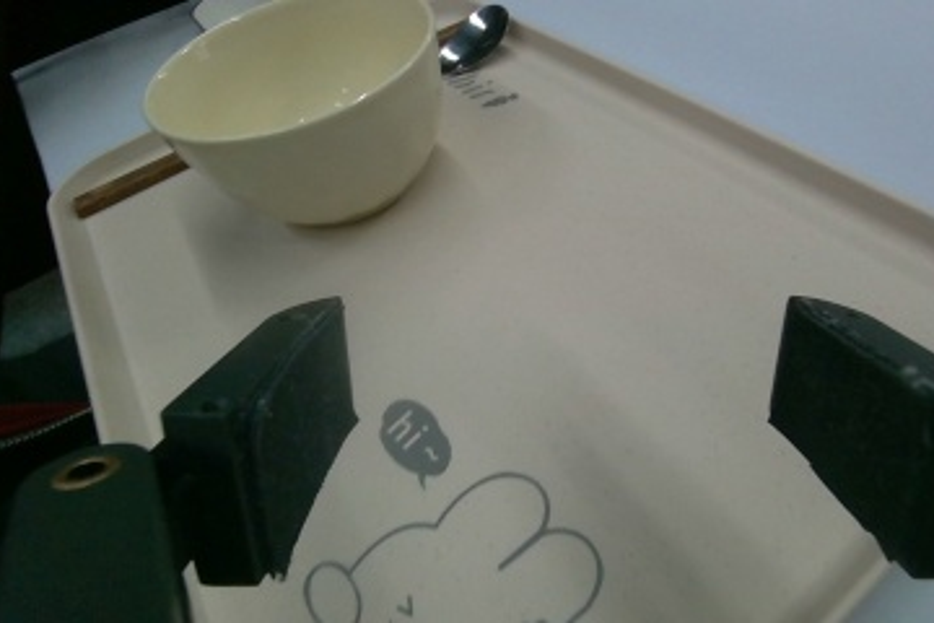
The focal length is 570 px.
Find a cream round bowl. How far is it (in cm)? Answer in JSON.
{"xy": [291, 102], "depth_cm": 28.2}
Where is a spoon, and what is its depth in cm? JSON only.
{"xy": [468, 40], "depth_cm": 32.1}
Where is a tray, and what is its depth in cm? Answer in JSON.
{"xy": [566, 284], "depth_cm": 21.4}
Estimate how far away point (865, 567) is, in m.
0.137
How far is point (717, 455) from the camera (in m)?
0.163
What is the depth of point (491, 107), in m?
0.296
